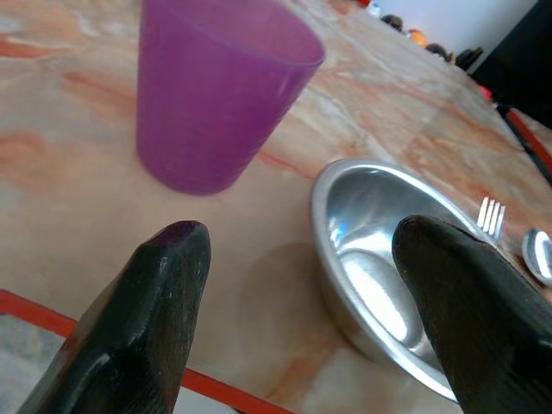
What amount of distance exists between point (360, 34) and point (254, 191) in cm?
51.7

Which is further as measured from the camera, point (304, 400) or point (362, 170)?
point (362, 170)

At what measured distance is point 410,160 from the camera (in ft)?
1.040

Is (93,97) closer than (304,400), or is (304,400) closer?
(304,400)

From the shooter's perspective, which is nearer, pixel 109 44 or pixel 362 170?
pixel 362 170

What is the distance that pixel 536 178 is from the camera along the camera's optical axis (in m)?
0.481

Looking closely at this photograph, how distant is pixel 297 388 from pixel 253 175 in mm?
111

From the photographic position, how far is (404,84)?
1.610 ft

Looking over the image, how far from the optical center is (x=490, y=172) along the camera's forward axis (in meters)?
0.404

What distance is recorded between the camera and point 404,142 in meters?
0.340

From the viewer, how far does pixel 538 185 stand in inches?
18.39

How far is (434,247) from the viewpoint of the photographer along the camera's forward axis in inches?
3.25

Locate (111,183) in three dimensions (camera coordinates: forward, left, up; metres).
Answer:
(0.152, 0.074, 0.012)

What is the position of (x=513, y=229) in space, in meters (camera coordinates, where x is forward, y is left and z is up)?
(0.320, -0.213, -0.017)

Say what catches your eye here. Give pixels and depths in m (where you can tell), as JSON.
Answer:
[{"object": "cup", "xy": [216, 90], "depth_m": 0.118}, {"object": "bowl", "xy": [388, 268]}]

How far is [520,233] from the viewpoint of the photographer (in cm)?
32.0

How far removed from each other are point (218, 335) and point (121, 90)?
0.489ft

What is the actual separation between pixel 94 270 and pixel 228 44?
0.090 metres
